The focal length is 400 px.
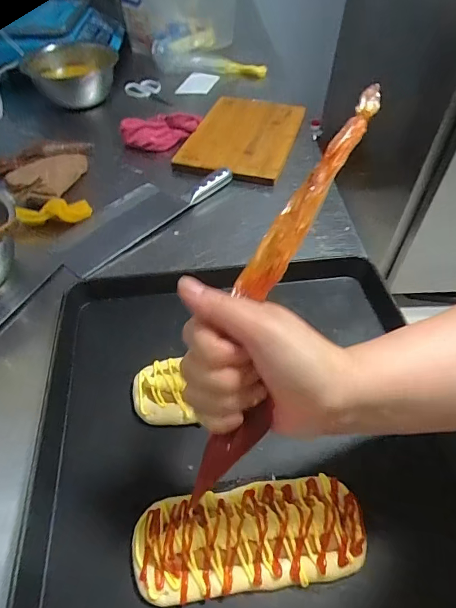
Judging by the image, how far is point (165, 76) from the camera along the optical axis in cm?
105.0

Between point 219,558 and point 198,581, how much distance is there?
0.02 m

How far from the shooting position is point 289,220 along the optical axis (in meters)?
0.27

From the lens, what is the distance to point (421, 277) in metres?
1.50

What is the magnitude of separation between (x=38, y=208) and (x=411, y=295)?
4.572 feet

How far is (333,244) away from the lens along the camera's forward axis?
605mm

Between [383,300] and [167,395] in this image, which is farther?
[383,300]

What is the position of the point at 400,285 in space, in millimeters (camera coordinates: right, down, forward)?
(649, -69, 1529)

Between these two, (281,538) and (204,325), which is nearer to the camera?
(204,325)

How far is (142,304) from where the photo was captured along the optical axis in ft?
1.73

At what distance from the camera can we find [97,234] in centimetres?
60.4

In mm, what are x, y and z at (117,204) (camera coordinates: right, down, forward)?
(-181, -162, 655)

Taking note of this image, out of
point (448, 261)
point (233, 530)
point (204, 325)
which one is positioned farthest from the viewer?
point (448, 261)

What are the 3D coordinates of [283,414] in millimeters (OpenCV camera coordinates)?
(34, 69, 250)

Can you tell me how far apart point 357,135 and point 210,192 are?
0.41 metres

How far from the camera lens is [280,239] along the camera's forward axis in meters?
0.26

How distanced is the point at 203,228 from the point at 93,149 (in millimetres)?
334

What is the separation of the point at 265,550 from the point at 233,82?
3.599ft

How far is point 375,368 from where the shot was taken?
25.6 cm

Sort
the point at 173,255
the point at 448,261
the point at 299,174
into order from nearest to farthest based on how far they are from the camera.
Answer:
the point at 173,255, the point at 299,174, the point at 448,261

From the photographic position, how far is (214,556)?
1.049 ft

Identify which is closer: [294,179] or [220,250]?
[220,250]

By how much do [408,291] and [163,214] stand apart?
4.010 ft
